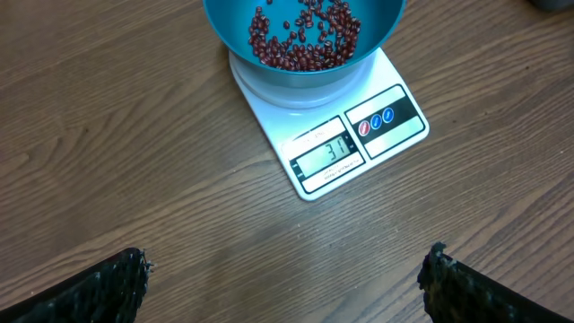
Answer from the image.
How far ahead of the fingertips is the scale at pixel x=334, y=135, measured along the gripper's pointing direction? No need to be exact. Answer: ~21 cm.
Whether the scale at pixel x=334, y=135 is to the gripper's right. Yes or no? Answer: Yes.
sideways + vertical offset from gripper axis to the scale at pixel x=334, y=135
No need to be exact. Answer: Right 5 cm and down 3 cm.
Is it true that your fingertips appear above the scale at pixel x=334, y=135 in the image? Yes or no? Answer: No.
